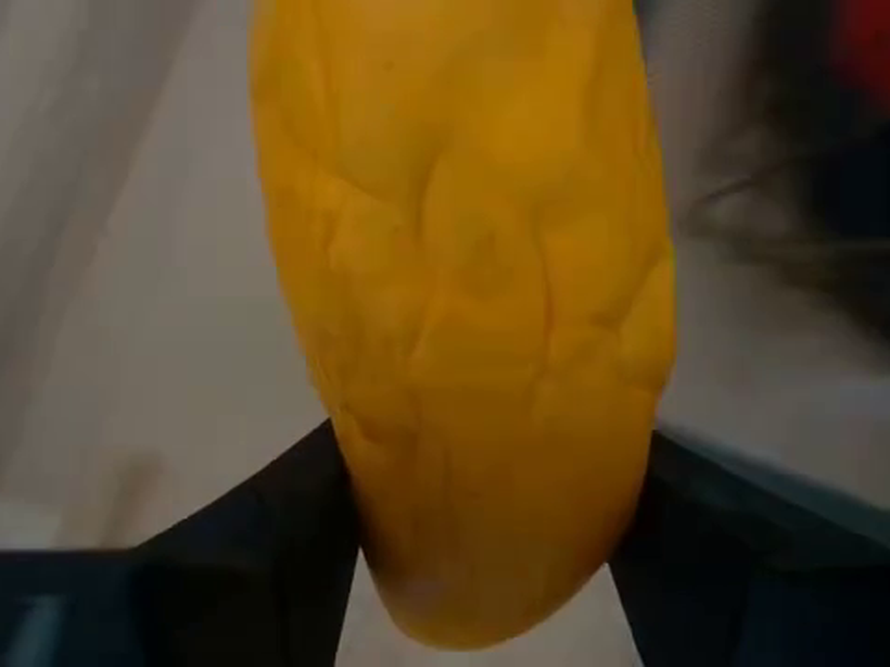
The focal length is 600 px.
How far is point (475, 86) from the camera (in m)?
0.067
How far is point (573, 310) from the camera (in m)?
0.075
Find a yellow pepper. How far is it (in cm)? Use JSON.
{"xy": [464, 178], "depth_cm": 6.9}
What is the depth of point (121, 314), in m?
0.193
